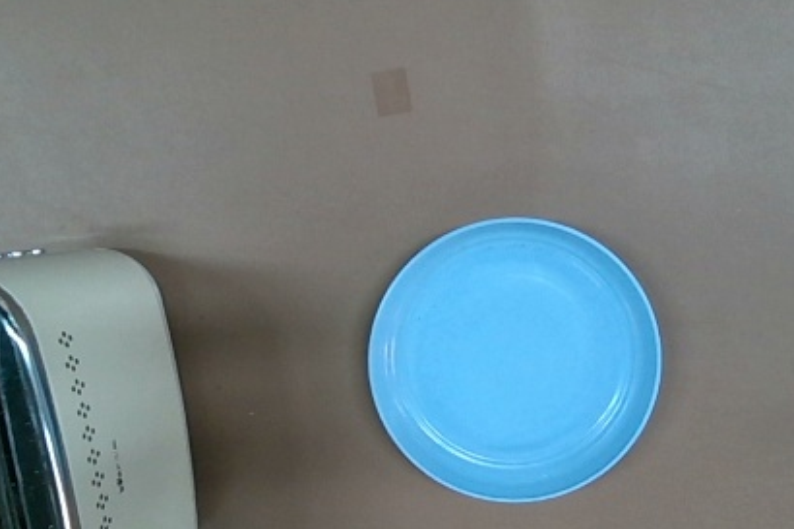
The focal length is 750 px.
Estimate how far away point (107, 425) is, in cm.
42.9
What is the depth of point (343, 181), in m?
0.521
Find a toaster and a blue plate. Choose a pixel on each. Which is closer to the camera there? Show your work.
Toaster: pixel (16, 369), depth ≈ 36.8 cm
Blue plate: pixel (516, 338), depth ≈ 52.5 cm
Depths: 36.8 < 52.5
Answer: toaster
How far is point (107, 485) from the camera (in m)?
0.422
